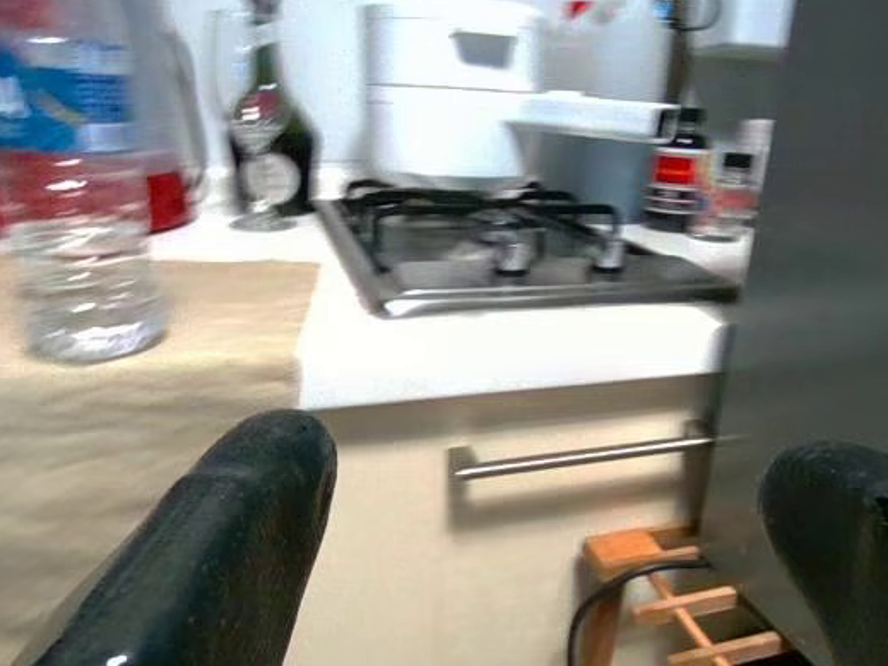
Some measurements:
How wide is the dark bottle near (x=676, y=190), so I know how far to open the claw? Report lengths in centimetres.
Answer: ~6.0 cm
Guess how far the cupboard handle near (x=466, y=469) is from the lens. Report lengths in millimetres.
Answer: ~426 mm
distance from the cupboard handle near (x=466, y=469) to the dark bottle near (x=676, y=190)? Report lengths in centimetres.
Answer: ~51.7 cm
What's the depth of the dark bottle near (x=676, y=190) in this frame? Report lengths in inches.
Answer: ~31.4 in
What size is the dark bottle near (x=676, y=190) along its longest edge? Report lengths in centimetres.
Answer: ~14.1 cm
